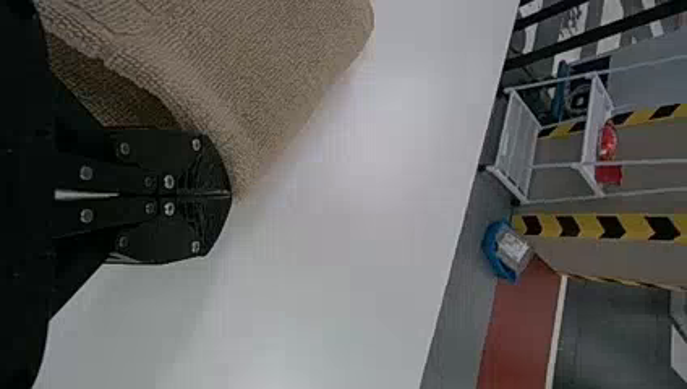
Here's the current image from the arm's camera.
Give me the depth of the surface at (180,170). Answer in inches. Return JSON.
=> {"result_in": 6.1}
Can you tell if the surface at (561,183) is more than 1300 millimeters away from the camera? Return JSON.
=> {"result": true}
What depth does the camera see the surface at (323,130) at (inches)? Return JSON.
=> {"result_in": 11.0}
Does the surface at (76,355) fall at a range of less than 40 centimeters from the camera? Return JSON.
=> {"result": true}
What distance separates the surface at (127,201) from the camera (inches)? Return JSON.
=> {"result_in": 4.9}
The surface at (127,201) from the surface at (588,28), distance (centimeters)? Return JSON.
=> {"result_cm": 403.7}
